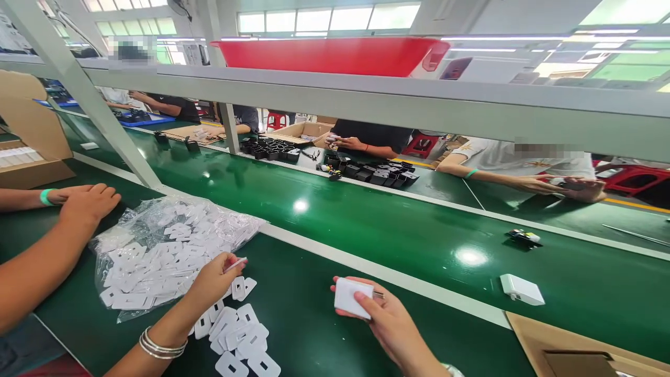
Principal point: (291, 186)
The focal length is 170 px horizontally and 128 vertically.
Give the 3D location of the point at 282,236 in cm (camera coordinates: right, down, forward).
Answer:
(-2.4, 18.2, 47.8)

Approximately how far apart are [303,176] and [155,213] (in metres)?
0.590

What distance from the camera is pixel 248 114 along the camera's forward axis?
125.6cm

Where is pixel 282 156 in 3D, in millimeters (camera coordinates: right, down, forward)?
(-46, -209, 909)

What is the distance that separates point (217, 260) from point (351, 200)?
1.661 feet

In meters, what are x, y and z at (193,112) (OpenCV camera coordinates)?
(-0.971, -0.975, 1.716)

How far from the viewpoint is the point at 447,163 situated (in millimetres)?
968

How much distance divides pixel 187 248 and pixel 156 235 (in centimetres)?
11.8

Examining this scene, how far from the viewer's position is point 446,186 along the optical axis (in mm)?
839

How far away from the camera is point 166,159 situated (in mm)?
2018

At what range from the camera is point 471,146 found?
96.0cm

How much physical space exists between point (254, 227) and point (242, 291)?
0.183 metres

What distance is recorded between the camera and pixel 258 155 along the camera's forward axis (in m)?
0.902

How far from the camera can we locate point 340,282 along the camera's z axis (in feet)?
0.912

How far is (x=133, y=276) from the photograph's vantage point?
348 mm

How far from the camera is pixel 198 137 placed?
0.959 meters

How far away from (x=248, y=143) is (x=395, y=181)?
78.8cm
